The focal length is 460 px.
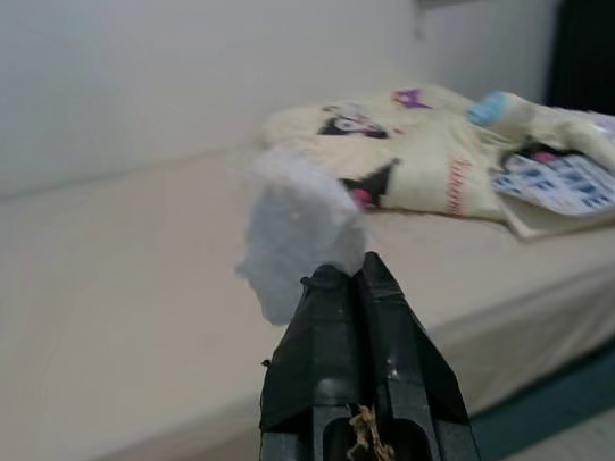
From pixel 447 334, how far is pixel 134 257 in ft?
1.790

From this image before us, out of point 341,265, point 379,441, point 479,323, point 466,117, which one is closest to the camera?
point 379,441

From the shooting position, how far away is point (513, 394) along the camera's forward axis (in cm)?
76.3

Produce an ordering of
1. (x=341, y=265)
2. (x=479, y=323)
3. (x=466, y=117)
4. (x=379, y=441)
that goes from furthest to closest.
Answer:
1. (x=466, y=117)
2. (x=479, y=323)
3. (x=341, y=265)
4. (x=379, y=441)

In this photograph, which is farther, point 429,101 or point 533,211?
point 429,101

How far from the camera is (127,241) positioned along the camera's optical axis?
2.862ft

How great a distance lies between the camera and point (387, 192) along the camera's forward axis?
0.868 meters

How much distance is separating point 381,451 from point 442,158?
86.3cm

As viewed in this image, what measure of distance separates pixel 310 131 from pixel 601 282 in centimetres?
69.2

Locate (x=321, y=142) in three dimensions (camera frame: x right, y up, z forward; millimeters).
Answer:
(31, 206, 1073)

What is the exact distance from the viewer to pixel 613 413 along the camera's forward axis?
0.957 meters

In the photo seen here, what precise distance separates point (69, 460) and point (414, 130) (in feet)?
3.009

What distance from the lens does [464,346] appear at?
66.6 cm

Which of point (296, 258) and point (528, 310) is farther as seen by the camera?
point (528, 310)

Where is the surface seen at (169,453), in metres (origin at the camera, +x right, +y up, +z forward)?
(-0.161, -0.261, 0.542)

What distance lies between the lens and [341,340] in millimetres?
74

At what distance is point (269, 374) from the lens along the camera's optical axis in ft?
0.253

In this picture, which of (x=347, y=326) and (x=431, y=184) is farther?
(x=431, y=184)

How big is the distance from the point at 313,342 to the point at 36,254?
94.1 centimetres

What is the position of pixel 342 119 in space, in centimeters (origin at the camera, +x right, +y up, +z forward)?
(9.0, 28.7, 118.6)

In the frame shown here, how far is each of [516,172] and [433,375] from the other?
2.886 ft

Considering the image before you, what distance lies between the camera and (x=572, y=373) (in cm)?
81.5

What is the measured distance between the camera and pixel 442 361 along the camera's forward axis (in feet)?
0.252
